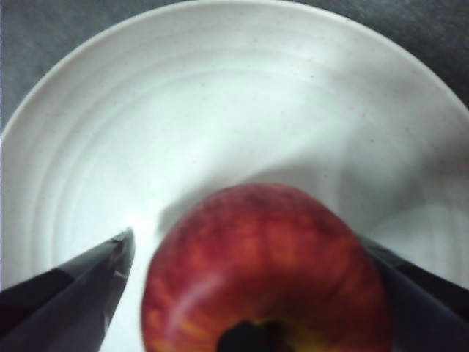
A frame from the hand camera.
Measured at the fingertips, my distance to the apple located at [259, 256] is 6.2 centimeters.
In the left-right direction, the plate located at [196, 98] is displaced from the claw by 1.7 centimeters left.
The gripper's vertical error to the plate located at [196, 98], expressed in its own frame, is 5.3 centimeters up.
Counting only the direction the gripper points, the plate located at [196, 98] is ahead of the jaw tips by 1.8 centimeters.
